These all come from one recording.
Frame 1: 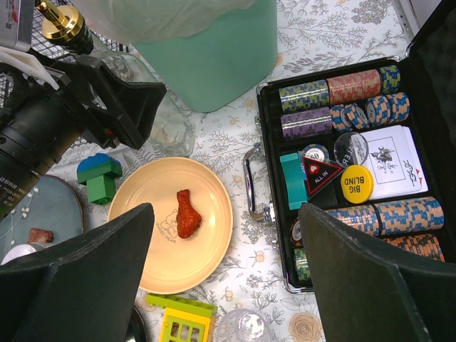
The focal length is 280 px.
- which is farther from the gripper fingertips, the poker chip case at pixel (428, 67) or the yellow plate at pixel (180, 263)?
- The poker chip case.
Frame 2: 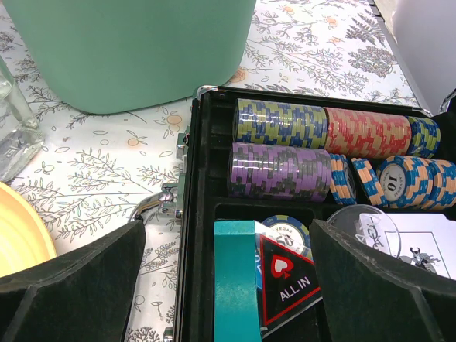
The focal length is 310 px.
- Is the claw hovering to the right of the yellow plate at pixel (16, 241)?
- Yep.
